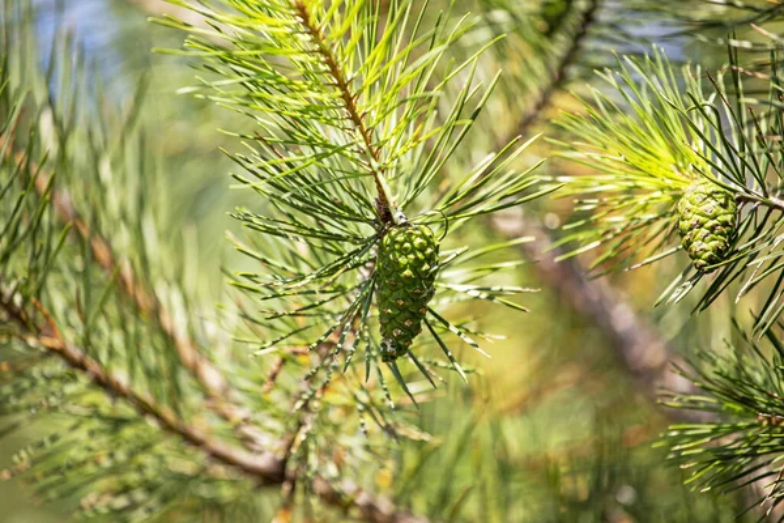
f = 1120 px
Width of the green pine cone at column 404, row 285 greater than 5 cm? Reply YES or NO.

NO.

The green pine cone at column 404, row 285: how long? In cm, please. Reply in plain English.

Measured along its longest side, the green pine cone at column 404, row 285 is about 4.9 cm.

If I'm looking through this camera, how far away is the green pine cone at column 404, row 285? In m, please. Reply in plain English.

Seen from the camera, the green pine cone at column 404, row 285 lies at a depth of 0.398 m.

